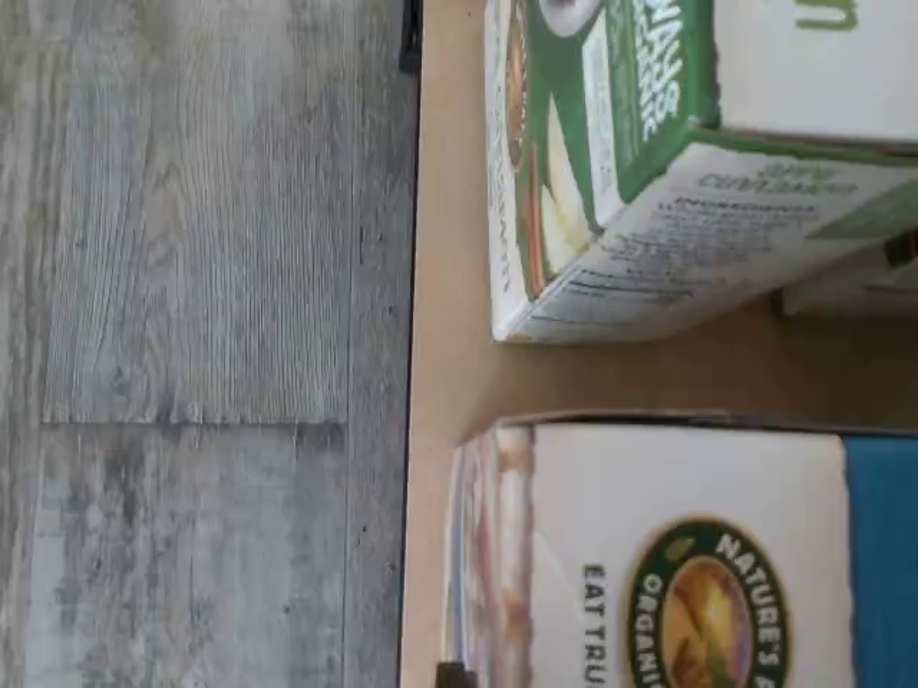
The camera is 31.8 centimetres above the table.
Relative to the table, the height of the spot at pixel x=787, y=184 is 18.7 centimetres.
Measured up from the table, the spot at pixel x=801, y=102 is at 20.2 centimetres.
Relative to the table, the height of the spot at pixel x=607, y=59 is 17.0 centimetres.
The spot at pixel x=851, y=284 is 5.2 centimetres above the table.
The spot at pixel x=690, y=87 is 20.2 centimetres above the table.
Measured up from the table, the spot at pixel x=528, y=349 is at 0.0 centimetres.
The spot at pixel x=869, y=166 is 19.5 centimetres above the table.
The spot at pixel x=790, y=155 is 19.8 centimetres above the table.
